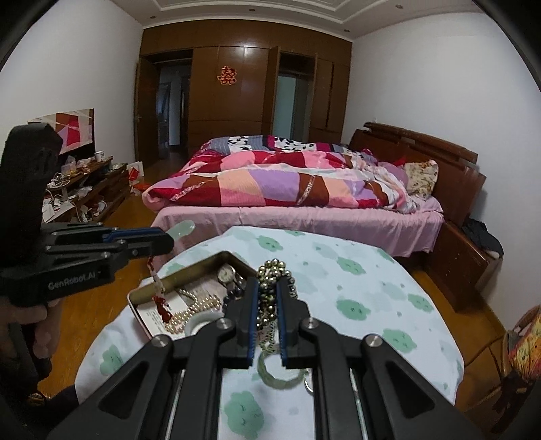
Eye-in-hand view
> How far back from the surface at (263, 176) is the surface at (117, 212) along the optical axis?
0.72 m
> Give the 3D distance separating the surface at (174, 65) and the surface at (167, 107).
1.13 m
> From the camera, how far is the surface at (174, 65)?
2.86 m
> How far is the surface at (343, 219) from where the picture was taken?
1.03 m
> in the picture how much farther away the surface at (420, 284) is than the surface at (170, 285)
0.90 m
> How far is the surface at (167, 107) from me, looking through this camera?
3.79 m
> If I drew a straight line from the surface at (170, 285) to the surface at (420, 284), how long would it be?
1.65 m
